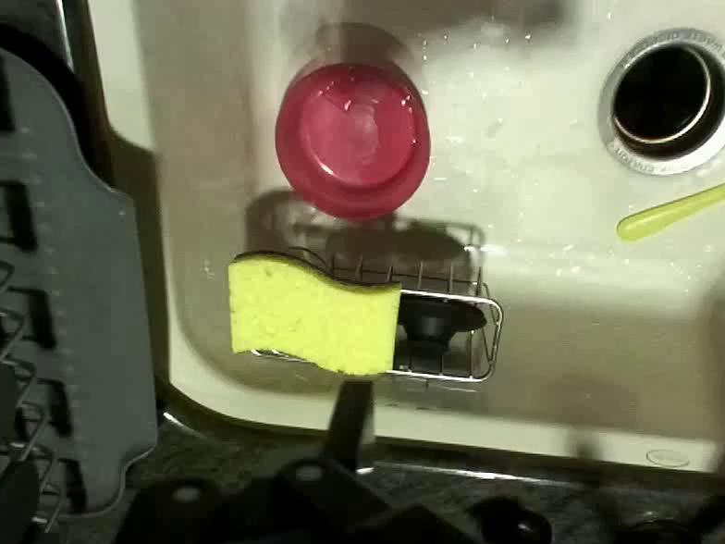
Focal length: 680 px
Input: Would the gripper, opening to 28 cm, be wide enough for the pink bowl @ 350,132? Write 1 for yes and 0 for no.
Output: 1
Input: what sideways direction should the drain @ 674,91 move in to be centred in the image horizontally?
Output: left
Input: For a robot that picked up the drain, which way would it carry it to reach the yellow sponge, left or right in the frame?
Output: left
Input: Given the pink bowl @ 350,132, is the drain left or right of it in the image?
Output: right
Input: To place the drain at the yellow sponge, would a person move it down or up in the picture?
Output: down
